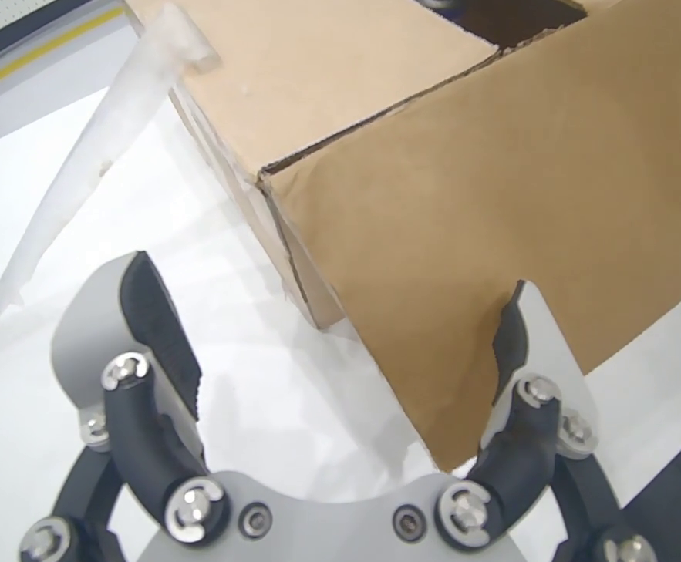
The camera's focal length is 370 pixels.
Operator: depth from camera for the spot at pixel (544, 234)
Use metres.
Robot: It's 0.146m away.
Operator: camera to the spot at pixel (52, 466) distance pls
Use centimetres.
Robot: That's 24.3cm.
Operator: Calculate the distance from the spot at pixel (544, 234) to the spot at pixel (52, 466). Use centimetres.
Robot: Looks like 33.1cm.
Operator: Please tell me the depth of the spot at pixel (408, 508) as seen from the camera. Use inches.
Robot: I'd estimate 2.5in.
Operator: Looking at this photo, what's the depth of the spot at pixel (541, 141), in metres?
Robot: Around 0.144m.
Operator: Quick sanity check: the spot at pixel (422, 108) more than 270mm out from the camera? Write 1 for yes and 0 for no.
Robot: 0
